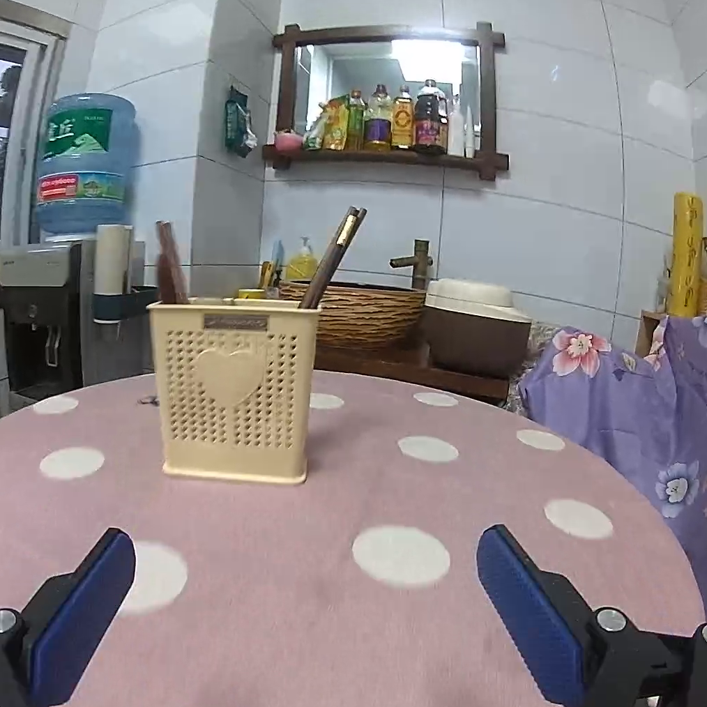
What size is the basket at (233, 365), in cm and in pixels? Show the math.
Real size ≈ 13.0 cm
Opposite edges: (156, 388), (310, 392)
Size in the image = √((310 - 156)² + (392 - 388)²) = 154 px
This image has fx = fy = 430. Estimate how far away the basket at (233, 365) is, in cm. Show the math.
Distance = focal length × real size / size in the image = 430 × 13.0 / 154 = 36.3 cm
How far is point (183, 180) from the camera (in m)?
0.969
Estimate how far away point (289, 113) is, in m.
1.176
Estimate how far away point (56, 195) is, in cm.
82.8
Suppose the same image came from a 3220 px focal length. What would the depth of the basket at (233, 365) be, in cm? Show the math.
Distance = focal length × real size / size in the image = 3220 × 13.0 / 154 = 271.8 cm
